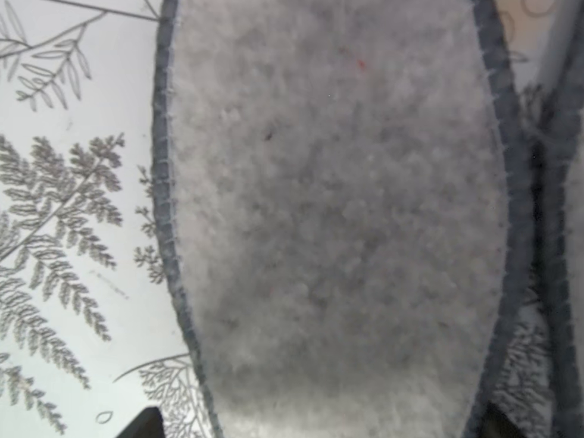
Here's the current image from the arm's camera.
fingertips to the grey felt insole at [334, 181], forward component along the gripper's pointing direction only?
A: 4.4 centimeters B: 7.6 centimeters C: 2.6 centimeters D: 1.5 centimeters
D
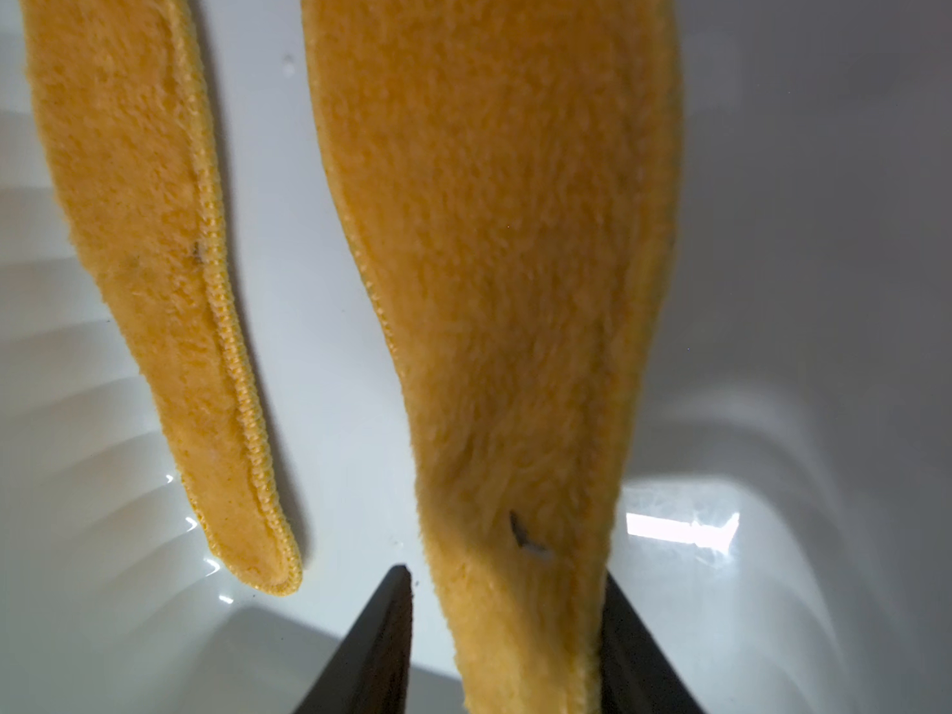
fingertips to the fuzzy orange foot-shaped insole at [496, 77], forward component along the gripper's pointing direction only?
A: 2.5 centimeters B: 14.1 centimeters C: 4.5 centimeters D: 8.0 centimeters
A
